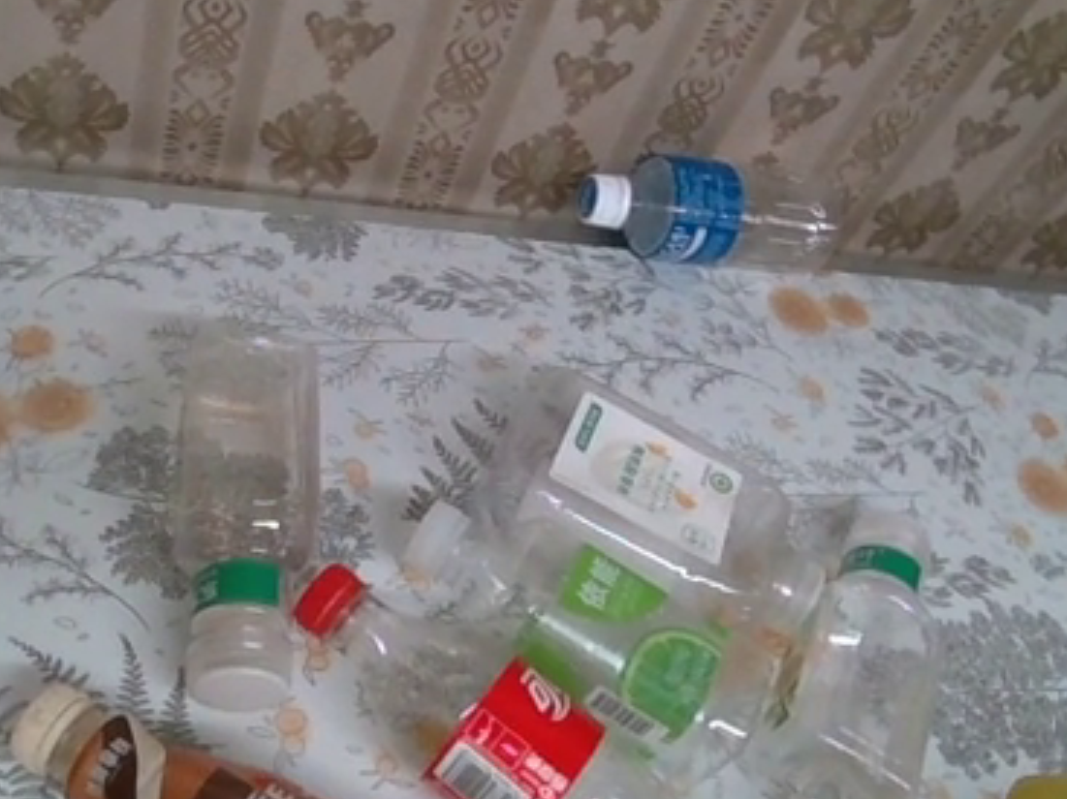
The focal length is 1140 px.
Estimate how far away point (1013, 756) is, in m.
0.552
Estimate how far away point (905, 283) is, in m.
0.770
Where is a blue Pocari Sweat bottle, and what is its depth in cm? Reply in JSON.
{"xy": [675, 207], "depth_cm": 66.1}
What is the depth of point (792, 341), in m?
0.699
